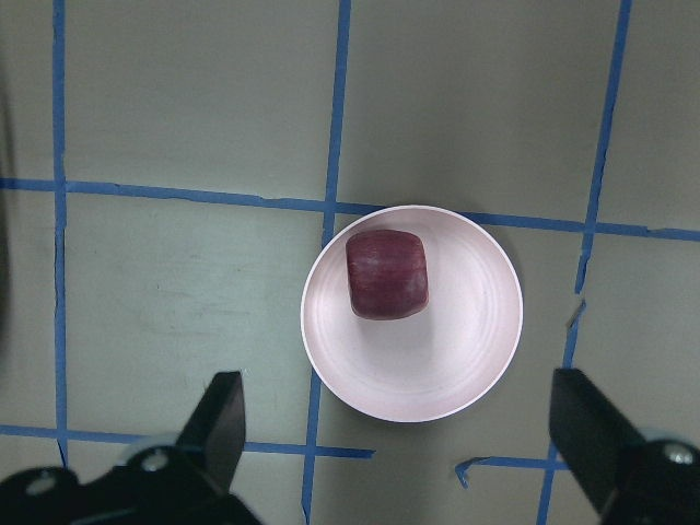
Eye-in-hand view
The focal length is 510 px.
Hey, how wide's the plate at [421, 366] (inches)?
Just about 7.6 in.
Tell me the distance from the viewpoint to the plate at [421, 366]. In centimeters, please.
Depth: 47.6 cm.
